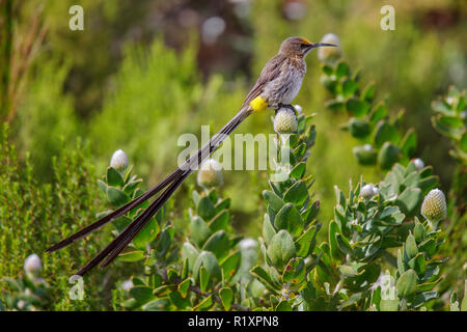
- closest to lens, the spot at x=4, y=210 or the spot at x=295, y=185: spot at x=295, y=185
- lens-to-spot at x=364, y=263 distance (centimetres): 96.0
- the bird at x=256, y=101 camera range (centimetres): 93.8
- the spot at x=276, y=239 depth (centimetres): 91.3
